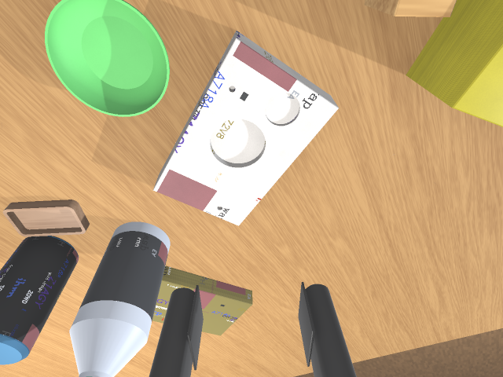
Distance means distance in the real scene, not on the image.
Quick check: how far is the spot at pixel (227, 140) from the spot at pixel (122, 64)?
roughly 10 centimeters
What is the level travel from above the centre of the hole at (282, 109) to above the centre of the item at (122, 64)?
roughly 13 centimeters
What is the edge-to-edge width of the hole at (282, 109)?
roughly 3 centimeters
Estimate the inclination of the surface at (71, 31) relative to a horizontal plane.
roughly 40 deg
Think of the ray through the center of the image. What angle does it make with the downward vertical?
roughly 39 deg
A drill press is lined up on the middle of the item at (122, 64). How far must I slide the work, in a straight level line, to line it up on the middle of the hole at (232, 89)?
roughly 9 centimeters
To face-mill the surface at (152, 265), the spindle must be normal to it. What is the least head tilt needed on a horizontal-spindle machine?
roughly 0 deg
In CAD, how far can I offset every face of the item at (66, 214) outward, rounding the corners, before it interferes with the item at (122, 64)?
roughly 13 centimeters
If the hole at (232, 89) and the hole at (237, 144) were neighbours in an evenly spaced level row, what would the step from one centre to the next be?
roughly 5 centimeters
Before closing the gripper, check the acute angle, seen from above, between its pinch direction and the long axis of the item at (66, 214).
roughly 1 deg
